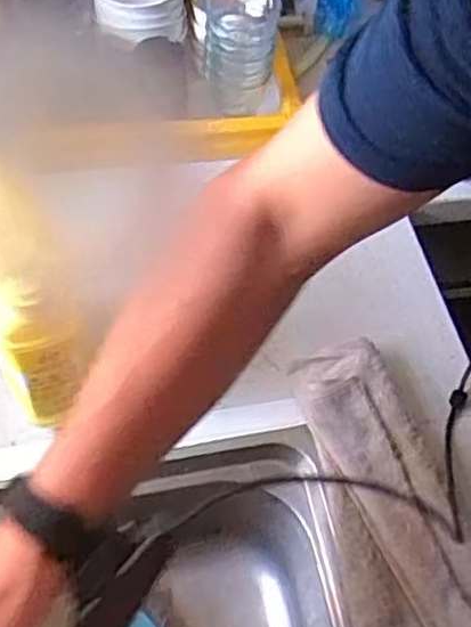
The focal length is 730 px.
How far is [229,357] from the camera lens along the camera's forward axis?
17.49 inches

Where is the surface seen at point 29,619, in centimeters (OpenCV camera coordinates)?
(-10.8, 16.0, 40.2)

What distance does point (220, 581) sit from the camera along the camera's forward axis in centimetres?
76.9

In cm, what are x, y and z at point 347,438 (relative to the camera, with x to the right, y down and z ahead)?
(10.1, 11.2, 66.9)

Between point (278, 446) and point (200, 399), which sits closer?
point (200, 399)

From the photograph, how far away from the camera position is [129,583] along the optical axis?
422 millimetres

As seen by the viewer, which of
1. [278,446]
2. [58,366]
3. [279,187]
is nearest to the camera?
[279,187]

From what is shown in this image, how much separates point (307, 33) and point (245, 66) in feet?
0.876

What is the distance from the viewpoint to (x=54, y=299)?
523 mm

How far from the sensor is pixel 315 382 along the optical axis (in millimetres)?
687

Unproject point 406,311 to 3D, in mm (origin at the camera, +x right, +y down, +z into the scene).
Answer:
(186, -2, 795)

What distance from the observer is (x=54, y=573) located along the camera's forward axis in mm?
408

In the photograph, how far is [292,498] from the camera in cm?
68.1

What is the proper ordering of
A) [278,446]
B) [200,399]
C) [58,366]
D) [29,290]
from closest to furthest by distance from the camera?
[200,399]
[29,290]
[58,366]
[278,446]

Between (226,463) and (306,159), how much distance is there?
38.3cm

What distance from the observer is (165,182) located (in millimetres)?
872

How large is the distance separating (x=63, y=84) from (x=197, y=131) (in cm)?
16.3

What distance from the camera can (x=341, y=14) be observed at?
99.2 cm

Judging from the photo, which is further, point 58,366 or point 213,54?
point 213,54

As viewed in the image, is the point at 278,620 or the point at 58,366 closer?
the point at 58,366

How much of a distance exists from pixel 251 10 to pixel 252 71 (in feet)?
0.353

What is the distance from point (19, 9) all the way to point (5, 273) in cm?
44.0

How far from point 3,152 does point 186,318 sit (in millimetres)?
525
